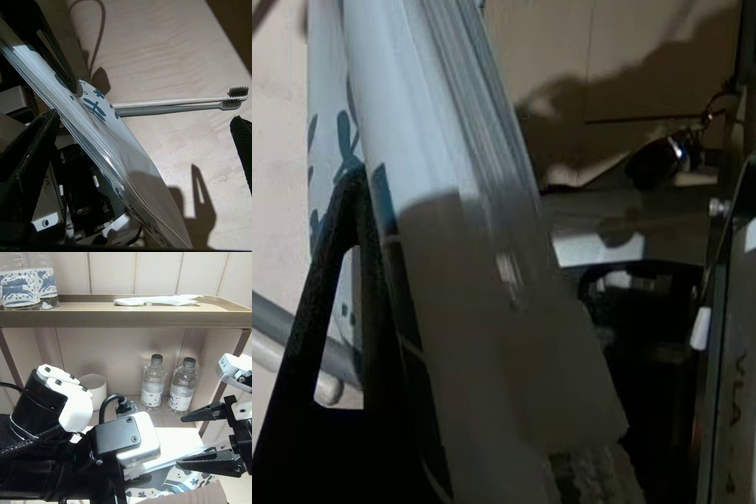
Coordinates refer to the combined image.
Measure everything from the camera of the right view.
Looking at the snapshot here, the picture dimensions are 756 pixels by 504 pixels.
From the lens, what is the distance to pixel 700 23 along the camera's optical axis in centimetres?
111.2

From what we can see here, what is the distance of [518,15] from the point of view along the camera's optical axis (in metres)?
1.08

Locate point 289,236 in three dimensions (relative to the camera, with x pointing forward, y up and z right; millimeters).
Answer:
(260, 5, -77)

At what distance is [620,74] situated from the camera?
1081mm

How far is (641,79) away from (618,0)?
0.12 metres

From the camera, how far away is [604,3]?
3.610 ft

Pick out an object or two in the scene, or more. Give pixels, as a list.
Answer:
- bag (420, 131)

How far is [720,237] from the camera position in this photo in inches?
16.05

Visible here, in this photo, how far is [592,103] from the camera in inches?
42.05

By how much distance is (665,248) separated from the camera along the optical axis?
2.612ft

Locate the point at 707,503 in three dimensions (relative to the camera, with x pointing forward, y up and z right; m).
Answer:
(0.368, -0.112, 0.087)

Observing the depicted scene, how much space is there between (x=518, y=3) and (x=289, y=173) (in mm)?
893

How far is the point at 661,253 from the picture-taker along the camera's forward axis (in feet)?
2.61
